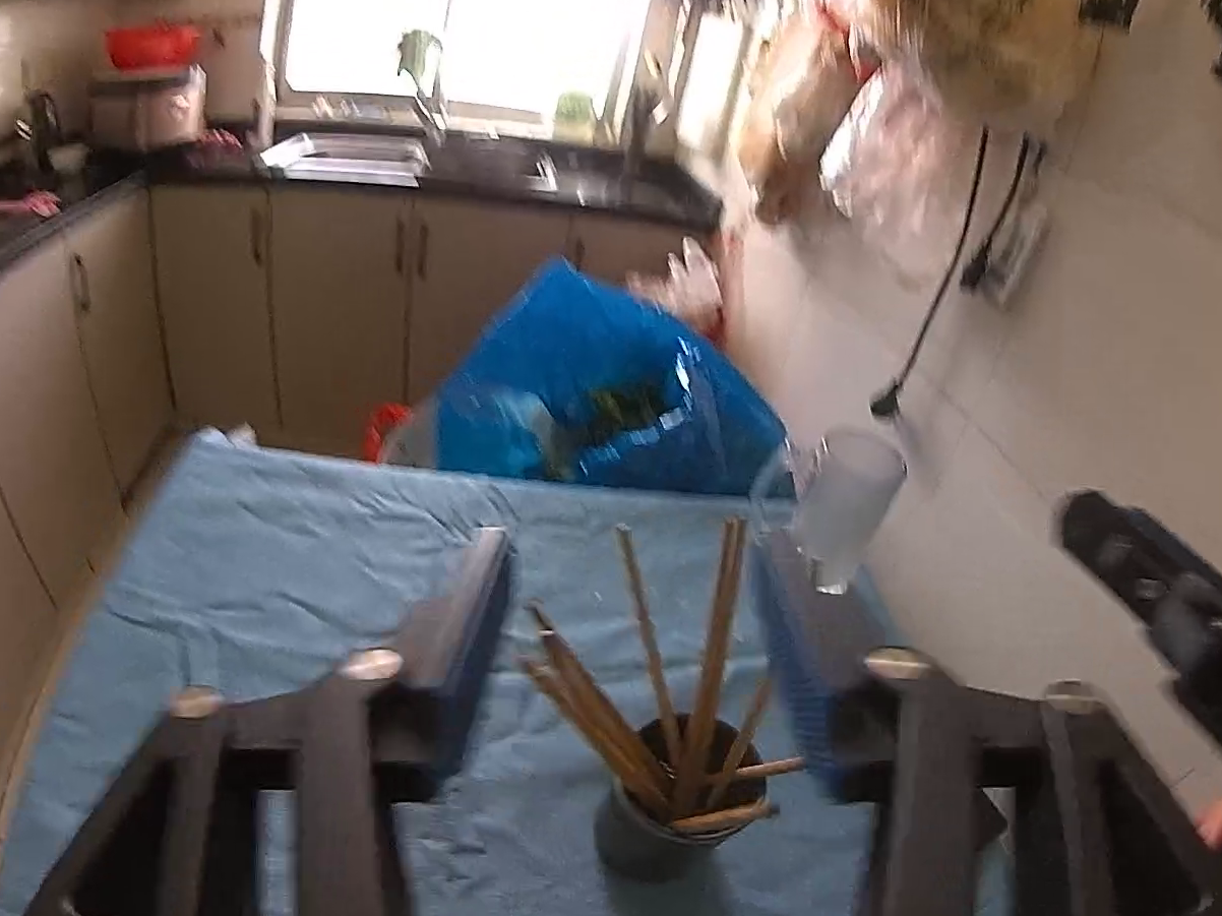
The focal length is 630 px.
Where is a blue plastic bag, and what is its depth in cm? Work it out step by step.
Pixel: (514, 411)
Endpoints: (463, 362), (753, 390)
Span in the image = √((753 - 463)² + (390 - 362)²) = 291 px
Physical span ≈ 39.3 cm
Depth = focal length × physical span / span in the image = 630 × 39.3 / 291 = 85.1 cm
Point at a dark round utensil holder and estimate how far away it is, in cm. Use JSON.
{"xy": [638, 847], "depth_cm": 26.9}
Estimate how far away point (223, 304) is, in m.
1.33
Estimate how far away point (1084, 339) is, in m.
0.47
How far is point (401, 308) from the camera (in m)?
1.43
